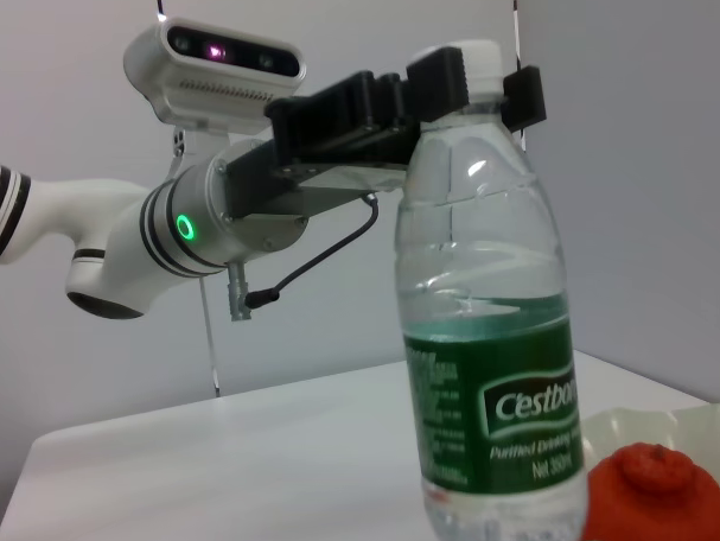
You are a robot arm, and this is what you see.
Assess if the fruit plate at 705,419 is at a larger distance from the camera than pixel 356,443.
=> no
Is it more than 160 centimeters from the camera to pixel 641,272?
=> no
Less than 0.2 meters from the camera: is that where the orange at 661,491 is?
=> no
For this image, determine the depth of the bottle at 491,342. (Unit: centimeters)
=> ~23.1 centimeters
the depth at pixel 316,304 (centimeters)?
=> ~84.6 centimeters
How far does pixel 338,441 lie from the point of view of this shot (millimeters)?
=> ~647 millimeters
